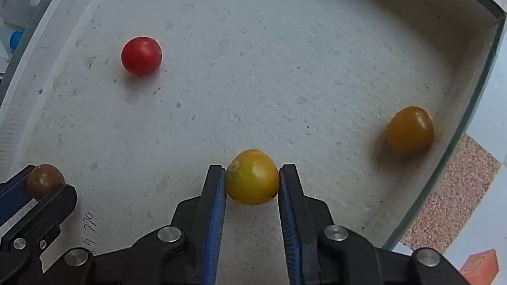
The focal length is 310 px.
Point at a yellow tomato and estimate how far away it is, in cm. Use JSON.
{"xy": [252, 177], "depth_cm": 11.4}
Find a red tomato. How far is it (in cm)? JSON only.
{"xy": [140, 55], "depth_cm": 13.9}
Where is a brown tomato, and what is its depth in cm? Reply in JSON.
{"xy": [46, 180], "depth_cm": 13.6}
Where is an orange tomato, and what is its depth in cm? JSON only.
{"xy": [409, 129], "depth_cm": 11.5}
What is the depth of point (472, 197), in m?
0.122
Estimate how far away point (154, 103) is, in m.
0.153
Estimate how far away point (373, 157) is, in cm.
13.2
